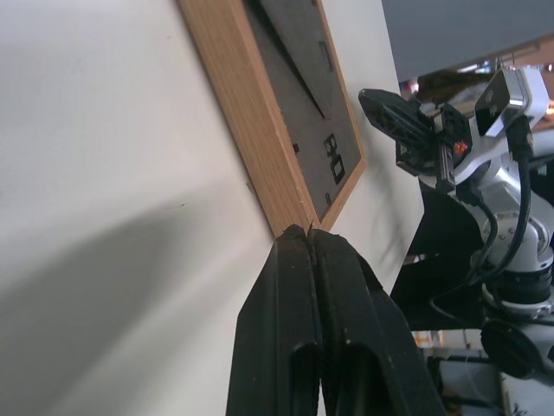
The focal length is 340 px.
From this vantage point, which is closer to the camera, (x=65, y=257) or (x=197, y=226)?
(x=65, y=257)

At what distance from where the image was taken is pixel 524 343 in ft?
1.223

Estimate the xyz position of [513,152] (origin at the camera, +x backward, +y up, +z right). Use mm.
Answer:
(-259, 43, 181)

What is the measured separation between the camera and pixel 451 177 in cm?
27.1

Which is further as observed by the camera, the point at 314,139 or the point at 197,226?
the point at 314,139

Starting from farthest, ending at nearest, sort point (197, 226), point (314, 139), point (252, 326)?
point (314, 139) → point (197, 226) → point (252, 326)

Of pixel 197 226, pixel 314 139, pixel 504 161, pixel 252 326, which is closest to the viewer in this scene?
pixel 252 326

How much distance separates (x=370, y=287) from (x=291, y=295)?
1.9 centimetres

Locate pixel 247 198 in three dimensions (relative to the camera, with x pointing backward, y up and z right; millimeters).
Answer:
(-169, 5, -15)

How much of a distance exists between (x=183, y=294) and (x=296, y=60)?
0.434ft

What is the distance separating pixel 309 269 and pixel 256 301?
1.3cm

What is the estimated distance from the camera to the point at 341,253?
79 millimetres

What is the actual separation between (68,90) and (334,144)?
15.5 centimetres

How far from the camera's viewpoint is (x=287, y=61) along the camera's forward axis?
0.173 metres

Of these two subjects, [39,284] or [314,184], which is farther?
[314,184]

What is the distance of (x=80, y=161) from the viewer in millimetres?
99

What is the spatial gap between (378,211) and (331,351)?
11.50 inches

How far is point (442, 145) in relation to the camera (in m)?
0.283

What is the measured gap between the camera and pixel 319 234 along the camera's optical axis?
0.088m

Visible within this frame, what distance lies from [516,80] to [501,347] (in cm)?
30.8

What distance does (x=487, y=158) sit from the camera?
0.275 m

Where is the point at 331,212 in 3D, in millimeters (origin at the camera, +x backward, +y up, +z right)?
(-199, -2, 31)

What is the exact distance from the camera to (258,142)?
0.516 feet
